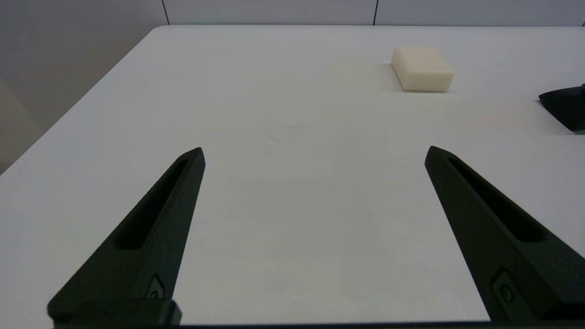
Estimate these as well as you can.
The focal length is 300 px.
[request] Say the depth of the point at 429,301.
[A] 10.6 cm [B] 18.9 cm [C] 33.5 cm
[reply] [B]
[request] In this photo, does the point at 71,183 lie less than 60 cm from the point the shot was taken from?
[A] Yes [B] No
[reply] [A]
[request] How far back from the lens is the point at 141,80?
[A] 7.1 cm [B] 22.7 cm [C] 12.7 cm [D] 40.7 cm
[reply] [D]
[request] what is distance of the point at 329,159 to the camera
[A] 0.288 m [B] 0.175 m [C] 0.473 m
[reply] [A]
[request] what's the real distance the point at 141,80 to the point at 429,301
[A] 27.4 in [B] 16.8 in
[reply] [B]
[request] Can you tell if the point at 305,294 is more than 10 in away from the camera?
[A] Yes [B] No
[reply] [B]
